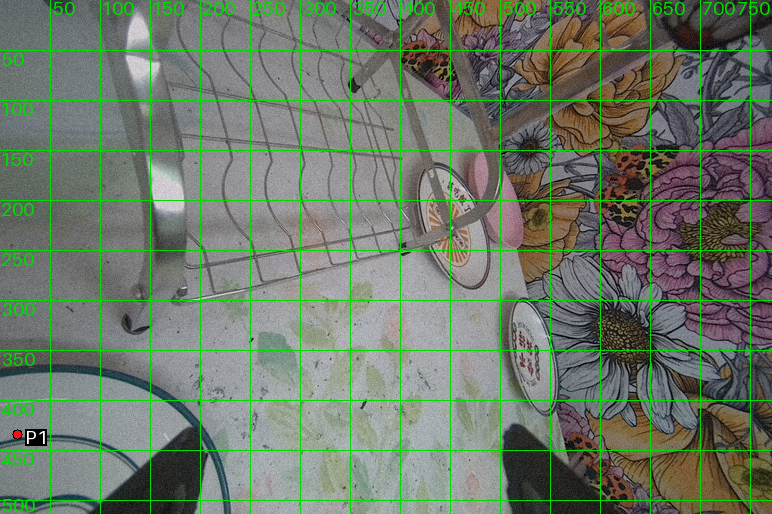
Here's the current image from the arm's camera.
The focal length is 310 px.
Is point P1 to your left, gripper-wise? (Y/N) Y
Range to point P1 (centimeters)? ~16.5 centimeters
